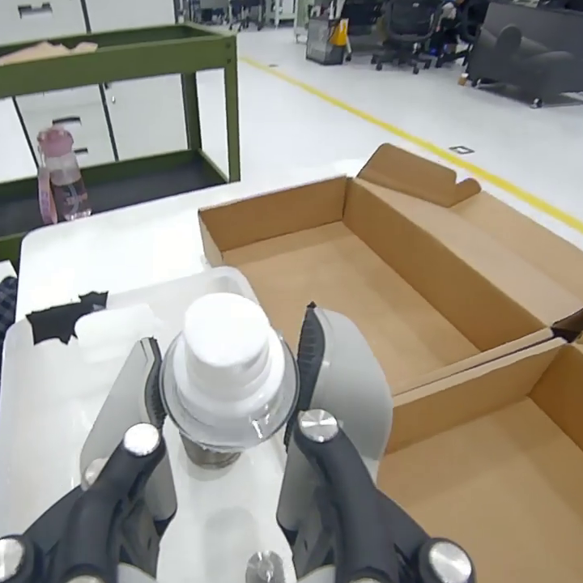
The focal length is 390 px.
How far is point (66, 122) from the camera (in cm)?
171.7
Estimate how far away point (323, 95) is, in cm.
312.6
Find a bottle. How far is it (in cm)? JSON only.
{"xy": [60, 182], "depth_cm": 93.4}
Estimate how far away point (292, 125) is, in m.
2.620
